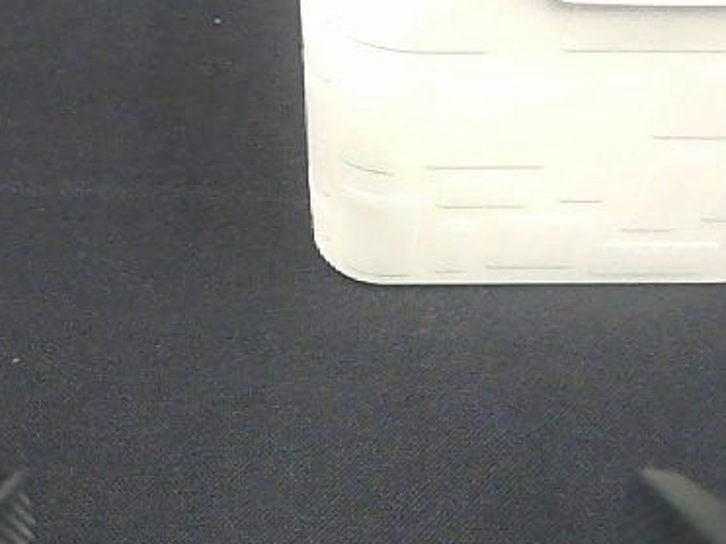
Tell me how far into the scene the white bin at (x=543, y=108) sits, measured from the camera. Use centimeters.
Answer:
The white bin at (x=543, y=108) sits about 35.4 centimeters away.
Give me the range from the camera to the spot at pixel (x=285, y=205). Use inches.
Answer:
About 19.1 inches from the camera.
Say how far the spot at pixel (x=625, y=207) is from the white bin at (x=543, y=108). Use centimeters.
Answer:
Just about 7.6 centimeters.
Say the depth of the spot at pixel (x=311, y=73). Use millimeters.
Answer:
Roughly 361 millimeters.
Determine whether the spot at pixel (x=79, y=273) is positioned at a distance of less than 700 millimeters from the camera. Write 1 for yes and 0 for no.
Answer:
1
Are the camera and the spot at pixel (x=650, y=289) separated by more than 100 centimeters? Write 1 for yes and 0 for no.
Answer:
0
